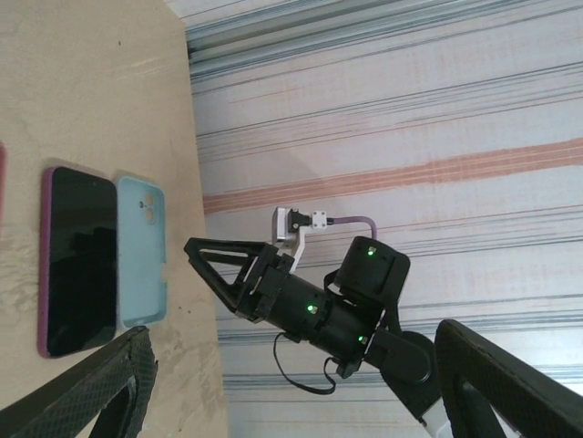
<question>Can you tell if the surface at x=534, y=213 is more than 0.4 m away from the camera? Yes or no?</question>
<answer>yes</answer>
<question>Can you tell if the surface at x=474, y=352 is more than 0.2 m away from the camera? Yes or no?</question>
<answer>no</answer>
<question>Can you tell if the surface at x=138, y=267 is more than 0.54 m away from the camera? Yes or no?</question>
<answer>no</answer>
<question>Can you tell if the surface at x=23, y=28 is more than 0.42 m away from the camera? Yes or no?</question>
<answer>no</answer>
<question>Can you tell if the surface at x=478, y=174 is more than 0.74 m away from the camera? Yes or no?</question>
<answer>no</answer>
